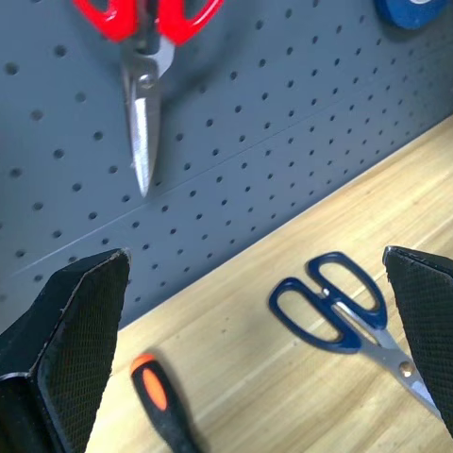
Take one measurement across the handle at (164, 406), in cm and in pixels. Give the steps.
True size ≈ 2.2 cm
Opposite edges: (148, 414), (180, 399)
Size in pixels = √((180 - 148)² + (414 - 399)²) = 35 px
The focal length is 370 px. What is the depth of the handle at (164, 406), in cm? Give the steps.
Distance from the camera = focal length × true size / size in pixels = 370 × 2.2 / 35 = 23.3 cm
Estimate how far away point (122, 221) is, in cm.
26.4
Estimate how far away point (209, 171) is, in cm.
28.7
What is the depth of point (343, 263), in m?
0.316
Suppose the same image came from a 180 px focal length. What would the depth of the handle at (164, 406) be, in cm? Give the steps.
Distance from the camera = focal length × true size / size in pixels = 180 × 2.2 / 35 = 11.3 cm
